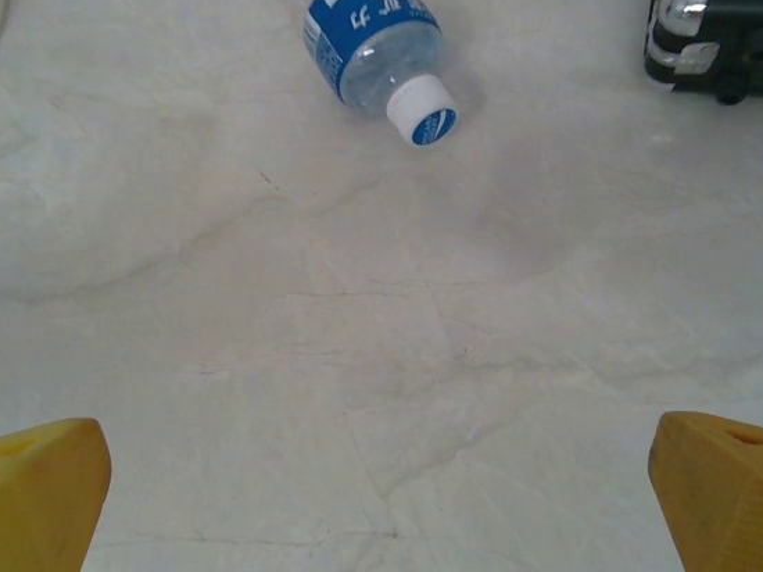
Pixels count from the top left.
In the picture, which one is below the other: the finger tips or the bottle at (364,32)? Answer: The finger tips
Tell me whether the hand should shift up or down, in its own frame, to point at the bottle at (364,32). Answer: Up
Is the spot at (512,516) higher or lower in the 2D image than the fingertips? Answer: Lower
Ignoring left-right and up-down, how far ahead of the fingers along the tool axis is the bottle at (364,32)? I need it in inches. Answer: Approx. 8.3 in
